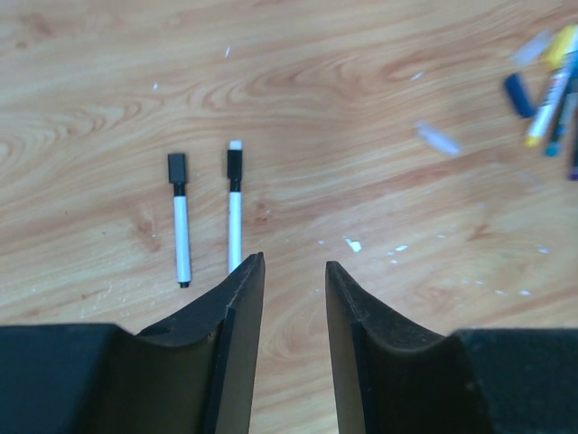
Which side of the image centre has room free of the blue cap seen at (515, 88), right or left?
Left
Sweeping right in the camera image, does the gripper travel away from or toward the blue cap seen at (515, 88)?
Toward
